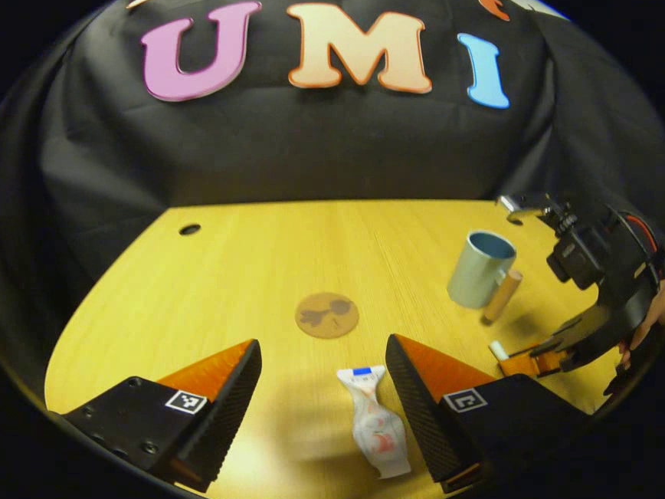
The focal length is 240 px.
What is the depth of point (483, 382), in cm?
7.2
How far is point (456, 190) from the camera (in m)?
0.645
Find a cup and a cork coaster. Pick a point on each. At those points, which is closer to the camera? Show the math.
Cup: at (486, 259), depth ≈ 22.5 cm
Cork coaster: at (326, 315), depth ≈ 27.0 cm
Compare the depths: 22.5 < 27.0
Closer to the camera: cup
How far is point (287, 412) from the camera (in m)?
0.165
